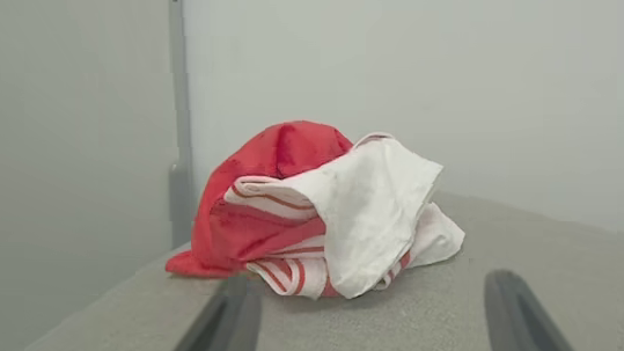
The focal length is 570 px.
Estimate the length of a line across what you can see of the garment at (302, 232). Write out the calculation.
Physical size ≈ 18.8 cm
Opposite edges: (171, 270), (428, 197)
Size in pixels = √((428 - 171)² + (270 - 197)²) = 267 px
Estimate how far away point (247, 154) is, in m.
0.401
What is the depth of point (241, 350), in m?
0.092
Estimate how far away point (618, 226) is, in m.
0.689
